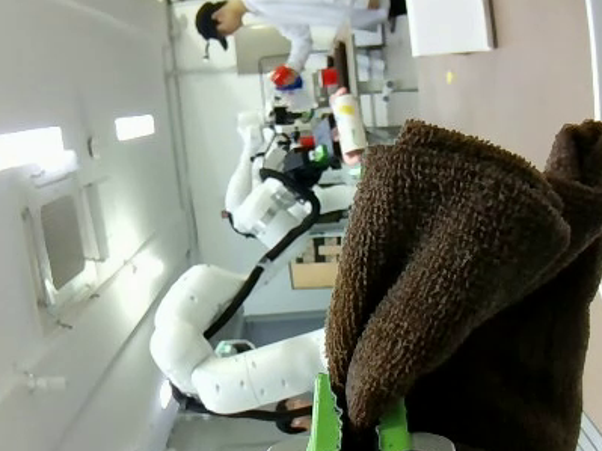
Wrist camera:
distance camera to pixel (53, 291): 2.82 metres.
depth at pixel (539, 245): 0.11 metres.
nearer of pixel (68, 83) and pixel (144, 270): Pixel (68, 83).
pixel (95, 50) distance from lens: 3.78 metres.
depth to pixel (71, 275): 3.13 metres.
pixel (178, 103) z-depth: 6.04 metres.
